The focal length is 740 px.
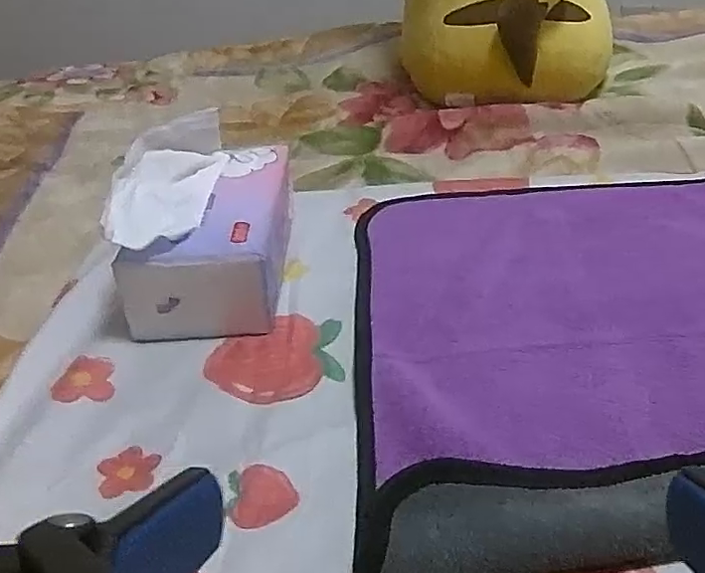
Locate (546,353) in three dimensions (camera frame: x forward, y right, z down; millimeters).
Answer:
(384, 103, 36)

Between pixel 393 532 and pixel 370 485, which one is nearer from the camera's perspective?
pixel 393 532

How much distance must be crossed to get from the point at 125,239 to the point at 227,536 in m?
0.178

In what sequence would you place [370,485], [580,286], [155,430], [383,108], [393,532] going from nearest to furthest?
[393,532] → [370,485] → [155,430] → [580,286] → [383,108]

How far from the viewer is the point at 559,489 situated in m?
0.289

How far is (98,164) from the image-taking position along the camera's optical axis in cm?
70.8

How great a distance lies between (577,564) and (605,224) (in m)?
0.289

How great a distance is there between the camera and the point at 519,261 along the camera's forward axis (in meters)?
0.465

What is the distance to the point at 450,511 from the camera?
0.277m

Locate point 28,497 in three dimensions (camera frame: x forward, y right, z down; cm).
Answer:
(33.0, -16.2, 10.1)

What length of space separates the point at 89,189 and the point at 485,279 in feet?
1.304

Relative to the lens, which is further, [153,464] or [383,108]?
[383,108]

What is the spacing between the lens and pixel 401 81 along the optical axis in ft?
2.784

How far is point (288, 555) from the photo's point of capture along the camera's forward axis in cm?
29.6

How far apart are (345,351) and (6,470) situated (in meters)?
0.196

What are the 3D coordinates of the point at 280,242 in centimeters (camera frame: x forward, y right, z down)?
(47.4, -4.6, -2.8)

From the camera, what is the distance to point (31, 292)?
51.7cm

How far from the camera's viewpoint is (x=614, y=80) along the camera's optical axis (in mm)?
800

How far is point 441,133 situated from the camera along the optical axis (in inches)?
27.53

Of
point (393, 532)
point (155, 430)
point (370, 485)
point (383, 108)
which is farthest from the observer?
point (383, 108)

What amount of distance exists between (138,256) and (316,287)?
4.58 inches

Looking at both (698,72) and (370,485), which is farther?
(698,72)

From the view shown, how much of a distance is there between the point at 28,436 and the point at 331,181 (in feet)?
1.158
